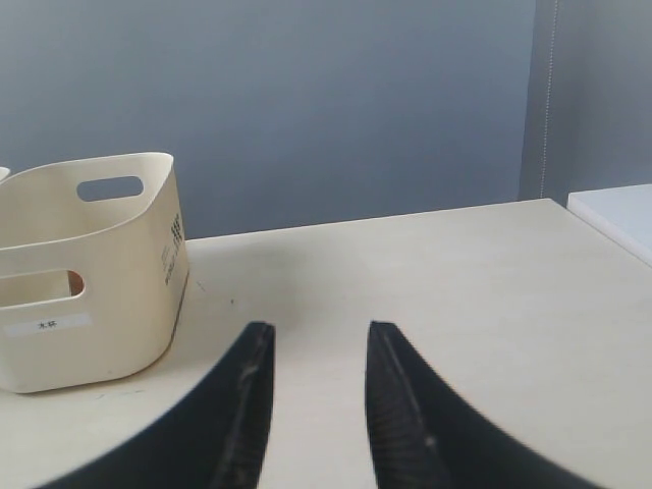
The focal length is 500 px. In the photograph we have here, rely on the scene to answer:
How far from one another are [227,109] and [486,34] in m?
0.456

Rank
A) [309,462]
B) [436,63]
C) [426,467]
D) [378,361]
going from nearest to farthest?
[426,467], [378,361], [309,462], [436,63]

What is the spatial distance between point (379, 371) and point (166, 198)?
1.457 ft

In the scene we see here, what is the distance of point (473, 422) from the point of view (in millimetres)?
77

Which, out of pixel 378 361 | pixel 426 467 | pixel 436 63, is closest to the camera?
pixel 426 467

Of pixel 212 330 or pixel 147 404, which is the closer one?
pixel 147 404

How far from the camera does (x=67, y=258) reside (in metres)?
0.385

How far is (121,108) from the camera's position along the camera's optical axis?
0.872 meters

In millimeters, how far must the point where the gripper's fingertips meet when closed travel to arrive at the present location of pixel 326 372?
325

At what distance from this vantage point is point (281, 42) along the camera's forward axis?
0.833 m

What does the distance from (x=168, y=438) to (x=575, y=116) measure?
3.290 feet

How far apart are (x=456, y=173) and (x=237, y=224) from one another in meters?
0.430

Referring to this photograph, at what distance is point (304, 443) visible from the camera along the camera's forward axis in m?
0.366

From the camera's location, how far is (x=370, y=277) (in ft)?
1.842

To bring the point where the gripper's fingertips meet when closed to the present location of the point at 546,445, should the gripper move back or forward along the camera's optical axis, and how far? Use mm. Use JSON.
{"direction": "forward", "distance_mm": 226}

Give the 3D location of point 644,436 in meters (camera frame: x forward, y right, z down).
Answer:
(0.345, 0.218, 0.145)

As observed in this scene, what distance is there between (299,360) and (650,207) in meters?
0.475

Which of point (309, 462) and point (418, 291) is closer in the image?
point (309, 462)

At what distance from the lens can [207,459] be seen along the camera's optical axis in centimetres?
6.5

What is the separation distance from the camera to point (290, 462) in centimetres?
35.4

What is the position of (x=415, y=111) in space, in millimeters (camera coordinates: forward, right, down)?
(894, 161, -199)

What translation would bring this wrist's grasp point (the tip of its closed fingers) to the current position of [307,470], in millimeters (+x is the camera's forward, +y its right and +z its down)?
(226, -11, 137)

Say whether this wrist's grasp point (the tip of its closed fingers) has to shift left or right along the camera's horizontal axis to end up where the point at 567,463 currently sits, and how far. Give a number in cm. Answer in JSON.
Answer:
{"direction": "right", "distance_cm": 16.0}

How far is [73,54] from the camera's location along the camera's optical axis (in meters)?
0.830

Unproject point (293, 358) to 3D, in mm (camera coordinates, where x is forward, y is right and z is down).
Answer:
(451, -28, 121)

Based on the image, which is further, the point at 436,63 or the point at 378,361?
the point at 436,63

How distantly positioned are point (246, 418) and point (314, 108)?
83.6cm
